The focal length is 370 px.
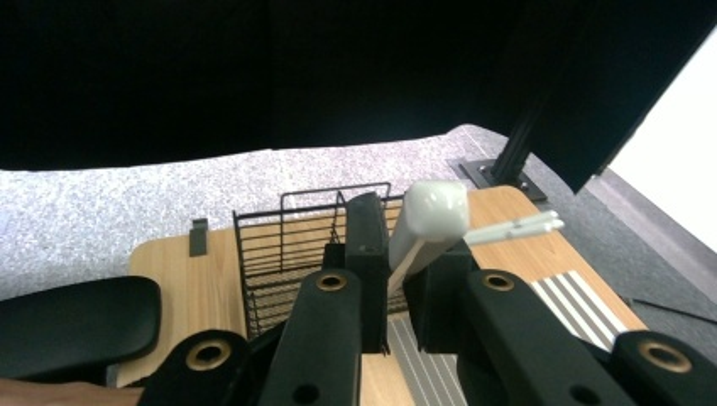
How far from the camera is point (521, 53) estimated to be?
4.401 feet

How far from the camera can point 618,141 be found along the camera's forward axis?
1252 millimetres

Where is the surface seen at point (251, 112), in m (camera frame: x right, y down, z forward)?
(-0.345, -0.291, 1.192)

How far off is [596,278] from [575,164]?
1037 mm

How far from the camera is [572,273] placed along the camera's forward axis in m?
0.513

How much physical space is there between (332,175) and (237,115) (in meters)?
0.512

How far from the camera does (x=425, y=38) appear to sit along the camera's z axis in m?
1.207

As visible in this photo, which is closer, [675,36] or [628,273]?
[675,36]

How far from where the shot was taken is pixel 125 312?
0.367 meters

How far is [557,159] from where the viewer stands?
143.8 cm

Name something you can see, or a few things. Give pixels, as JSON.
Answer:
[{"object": "white-ended utensil", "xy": [433, 219]}]

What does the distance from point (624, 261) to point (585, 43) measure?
0.831 meters

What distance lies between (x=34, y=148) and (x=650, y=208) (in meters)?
2.267

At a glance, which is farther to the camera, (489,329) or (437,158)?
(437,158)

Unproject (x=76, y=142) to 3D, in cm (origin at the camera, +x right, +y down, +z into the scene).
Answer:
(-82.1, -17.3, 106.6)

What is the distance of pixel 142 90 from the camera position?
101.1 centimetres

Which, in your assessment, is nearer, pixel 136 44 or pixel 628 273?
pixel 136 44

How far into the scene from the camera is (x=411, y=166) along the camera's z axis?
1.704 meters
